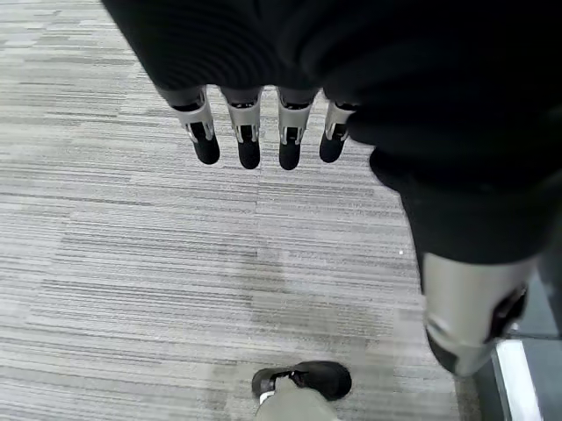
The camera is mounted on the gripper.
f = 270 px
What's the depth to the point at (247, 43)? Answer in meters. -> 0.069 m.
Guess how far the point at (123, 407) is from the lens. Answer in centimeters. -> About 52.4 cm.
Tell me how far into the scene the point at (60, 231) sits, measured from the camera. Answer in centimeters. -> The depth is 67.9 cm.
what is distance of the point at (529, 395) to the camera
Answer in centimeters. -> About 41.0 cm from the camera.
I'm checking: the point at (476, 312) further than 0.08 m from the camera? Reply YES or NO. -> YES
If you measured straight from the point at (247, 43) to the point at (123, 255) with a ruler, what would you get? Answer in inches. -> About 27.6 in, straight-line.
